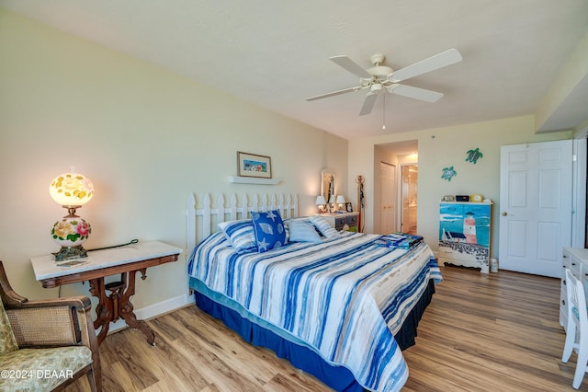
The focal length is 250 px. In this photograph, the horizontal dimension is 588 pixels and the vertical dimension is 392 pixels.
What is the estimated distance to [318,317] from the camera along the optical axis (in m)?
1.61

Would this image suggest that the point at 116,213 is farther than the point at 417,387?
Yes

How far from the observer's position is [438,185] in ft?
15.4

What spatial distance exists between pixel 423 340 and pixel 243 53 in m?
2.94

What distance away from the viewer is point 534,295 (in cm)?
304

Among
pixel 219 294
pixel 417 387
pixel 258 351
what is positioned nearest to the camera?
pixel 417 387

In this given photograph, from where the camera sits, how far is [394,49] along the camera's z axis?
2.10 metres

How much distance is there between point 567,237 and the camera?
139 inches

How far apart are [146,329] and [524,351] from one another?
9.92 feet

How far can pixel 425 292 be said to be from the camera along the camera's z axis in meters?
2.47

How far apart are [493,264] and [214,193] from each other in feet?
14.4

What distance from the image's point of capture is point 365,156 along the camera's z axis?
17.9 ft

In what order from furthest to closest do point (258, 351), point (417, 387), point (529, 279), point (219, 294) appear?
1. point (529, 279)
2. point (219, 294)
3. point (258, 351)
4. point (417, 387)

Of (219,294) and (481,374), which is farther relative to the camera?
(219,294)

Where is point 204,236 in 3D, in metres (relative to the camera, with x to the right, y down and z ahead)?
(-1.03, 0.47, 2.88)

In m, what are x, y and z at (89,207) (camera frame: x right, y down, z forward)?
(-1.73, 0.10, 2.12)

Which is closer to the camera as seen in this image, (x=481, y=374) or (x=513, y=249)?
(x=481, y=374)

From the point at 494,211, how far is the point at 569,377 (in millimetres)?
3084

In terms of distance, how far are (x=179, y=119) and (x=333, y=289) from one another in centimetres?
232

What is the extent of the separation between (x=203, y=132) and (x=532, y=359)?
3603mm

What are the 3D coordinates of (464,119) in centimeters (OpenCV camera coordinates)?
(279, -125, 409)

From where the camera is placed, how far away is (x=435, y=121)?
4184 mm

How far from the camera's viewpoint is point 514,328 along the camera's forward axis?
2316 millimetres
